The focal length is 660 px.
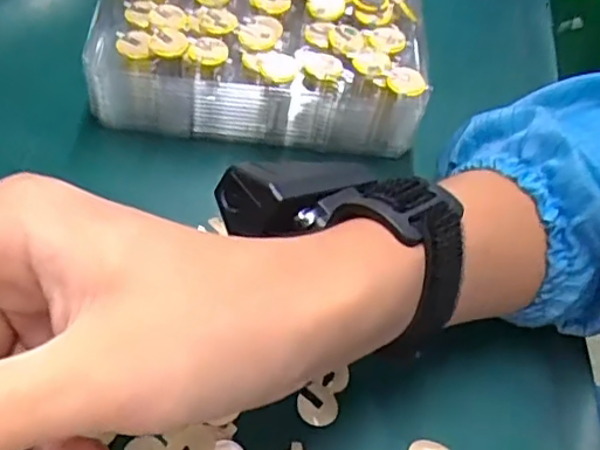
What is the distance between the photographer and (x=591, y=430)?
28.4 cm

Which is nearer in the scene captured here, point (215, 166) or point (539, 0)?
point (215, 166)

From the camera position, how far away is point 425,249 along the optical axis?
0.224 metres

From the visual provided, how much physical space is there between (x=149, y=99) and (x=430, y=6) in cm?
60.9

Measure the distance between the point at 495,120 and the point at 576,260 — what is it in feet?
0.227

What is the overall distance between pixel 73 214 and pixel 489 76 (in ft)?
2.983

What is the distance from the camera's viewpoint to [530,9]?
0.912 m

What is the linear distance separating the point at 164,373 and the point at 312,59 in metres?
0.224

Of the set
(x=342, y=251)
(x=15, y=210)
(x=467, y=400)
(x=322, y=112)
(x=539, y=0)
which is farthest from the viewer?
(x=539, y=0)

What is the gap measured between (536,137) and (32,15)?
28.4cm

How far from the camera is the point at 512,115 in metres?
0.293

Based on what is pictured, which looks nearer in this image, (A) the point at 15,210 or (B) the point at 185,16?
(A) the point at 15,210

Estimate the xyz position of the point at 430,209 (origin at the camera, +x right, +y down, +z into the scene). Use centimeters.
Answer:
(4.5, -0.5, 23.3)

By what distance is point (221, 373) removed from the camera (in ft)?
0.570

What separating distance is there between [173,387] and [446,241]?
0.358ft

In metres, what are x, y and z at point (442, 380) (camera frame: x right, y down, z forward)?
(0.062, 0.068, 0.289)

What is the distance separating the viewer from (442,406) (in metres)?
0.282

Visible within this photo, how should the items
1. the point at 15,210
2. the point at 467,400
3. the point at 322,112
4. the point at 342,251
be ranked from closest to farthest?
1. the point at 15,210
2. the point at 342,251
3. the point at 467,400
4. the point at 322,112

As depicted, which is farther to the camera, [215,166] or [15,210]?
[215,166]

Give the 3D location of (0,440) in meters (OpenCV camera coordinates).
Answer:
(-0.068, 0.049, 0.144)

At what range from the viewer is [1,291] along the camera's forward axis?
182 mm

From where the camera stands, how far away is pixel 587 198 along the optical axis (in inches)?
10.20

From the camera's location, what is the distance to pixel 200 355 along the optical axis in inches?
6.67
